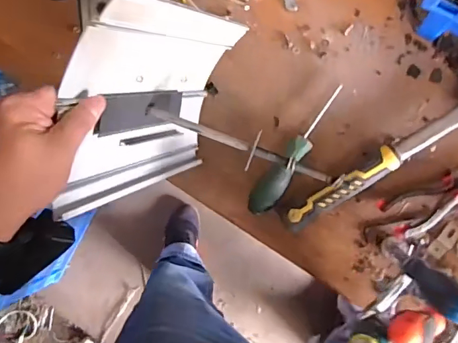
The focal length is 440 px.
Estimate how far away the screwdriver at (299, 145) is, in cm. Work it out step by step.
Edge pixels: (342, 86), (248, 205)
Actual size across the view ≈ 19.0 cm
Size in the image = √((342 - 248)² + (205 - 86)²) = 152 px
Distance = focal length × actual size / size in the image = 440 × 19.0 / 152 = 55.0 cm
